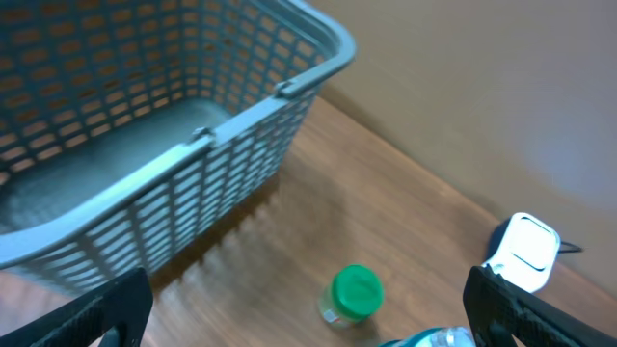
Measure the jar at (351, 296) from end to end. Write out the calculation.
Physical size ≈ 9.3 cm
Endpoints: (327, 321), (375, 274)
Apparent size = sqrt((375 - 327)^2 + (321 - 274)^2) = 67 px
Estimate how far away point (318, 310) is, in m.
0.46
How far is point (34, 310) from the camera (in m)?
0.37
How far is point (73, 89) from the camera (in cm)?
42.8
